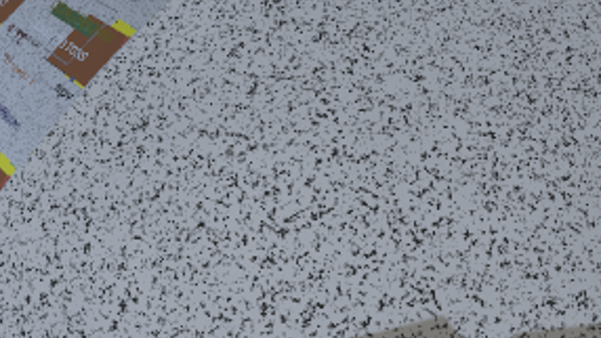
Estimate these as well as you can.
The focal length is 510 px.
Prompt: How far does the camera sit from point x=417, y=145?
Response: 6 inches

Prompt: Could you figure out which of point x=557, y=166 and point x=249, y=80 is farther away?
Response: point x=249, y=80

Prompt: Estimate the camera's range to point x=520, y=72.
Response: 7 inches

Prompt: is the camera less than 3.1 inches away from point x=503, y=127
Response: no

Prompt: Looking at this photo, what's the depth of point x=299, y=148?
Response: 6 inches

